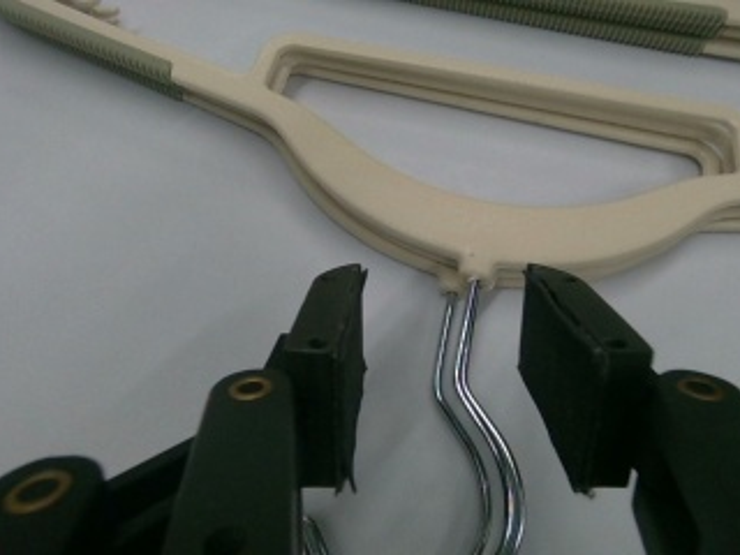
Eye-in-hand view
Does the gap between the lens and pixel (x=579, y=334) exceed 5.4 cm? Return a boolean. true
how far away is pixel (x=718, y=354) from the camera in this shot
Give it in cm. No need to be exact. 13 cm
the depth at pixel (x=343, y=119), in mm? 169 mm
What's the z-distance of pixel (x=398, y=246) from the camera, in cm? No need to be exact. 14 cm
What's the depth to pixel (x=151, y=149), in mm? 162 mm
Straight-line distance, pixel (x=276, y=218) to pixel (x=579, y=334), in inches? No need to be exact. 4 in
